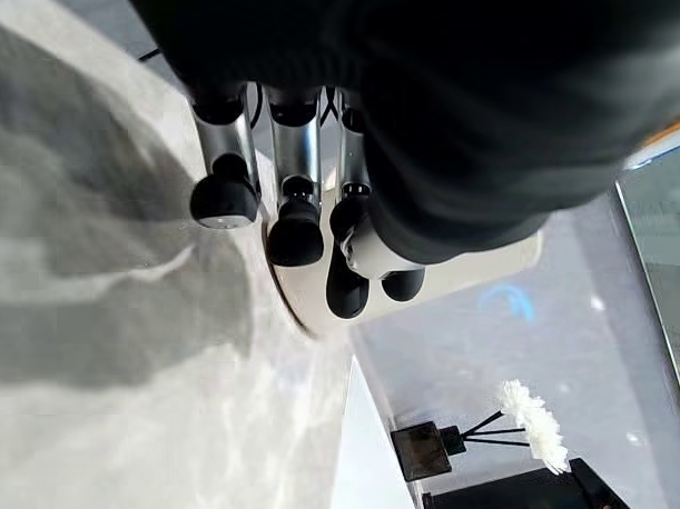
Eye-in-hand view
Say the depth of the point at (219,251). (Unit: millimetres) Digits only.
123
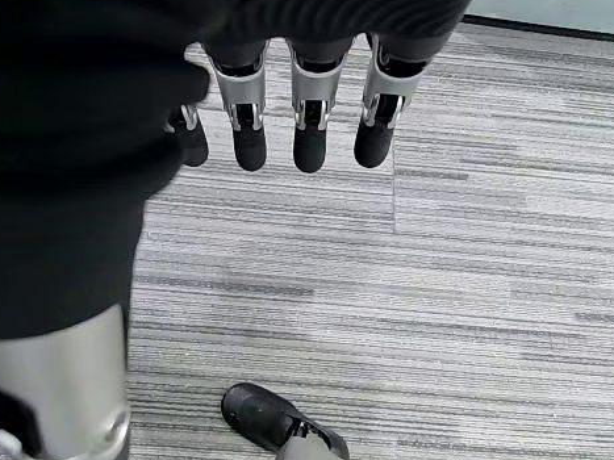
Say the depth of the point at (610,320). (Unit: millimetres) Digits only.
662
